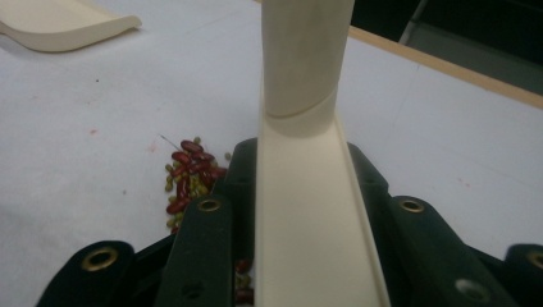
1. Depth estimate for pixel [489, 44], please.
1280 millimetres
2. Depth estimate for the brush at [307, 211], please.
76 millimetres
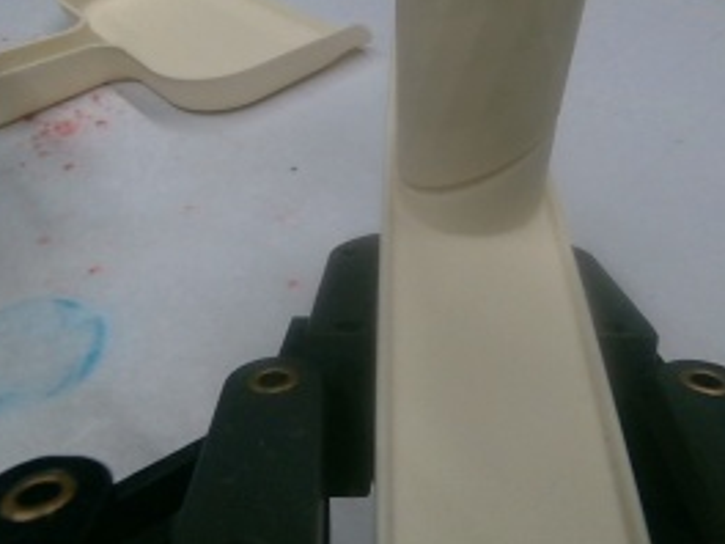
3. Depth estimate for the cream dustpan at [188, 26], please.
340 millimetres
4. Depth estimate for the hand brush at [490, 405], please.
74 millimetres
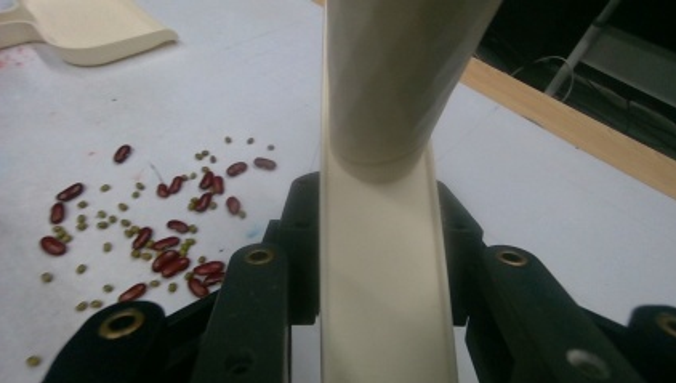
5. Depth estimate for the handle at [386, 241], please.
80 millimetres
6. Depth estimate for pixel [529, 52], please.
1518 millimetres
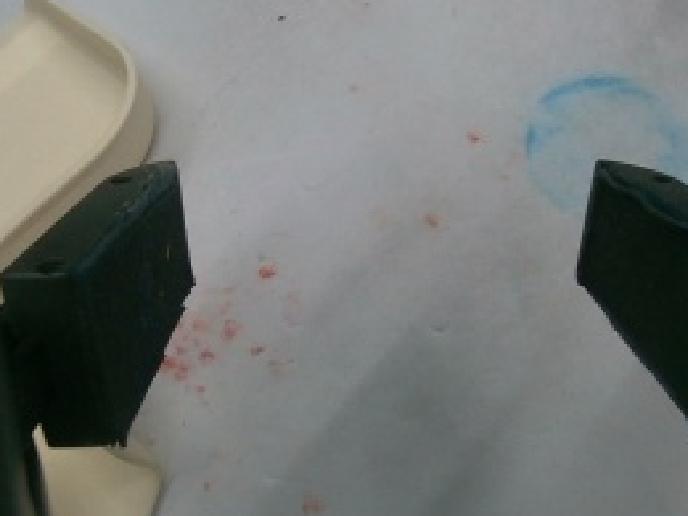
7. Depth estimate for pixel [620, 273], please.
92 millimetres
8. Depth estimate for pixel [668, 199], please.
84 millimetres
